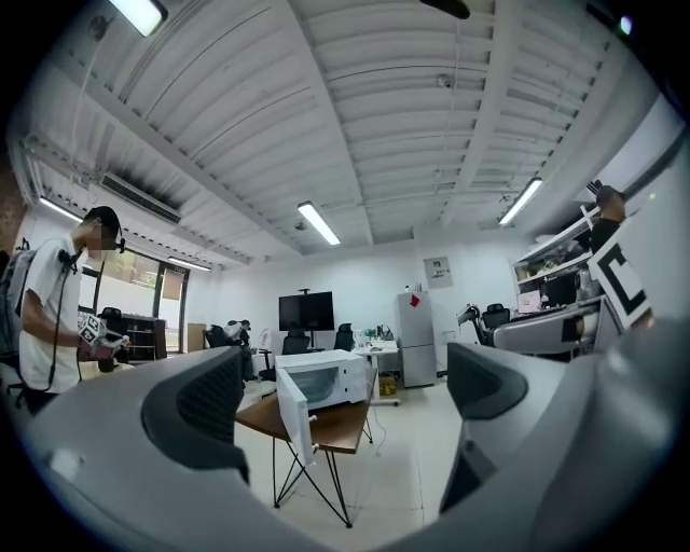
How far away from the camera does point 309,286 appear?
3.547 metres

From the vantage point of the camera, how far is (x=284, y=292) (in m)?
3.615
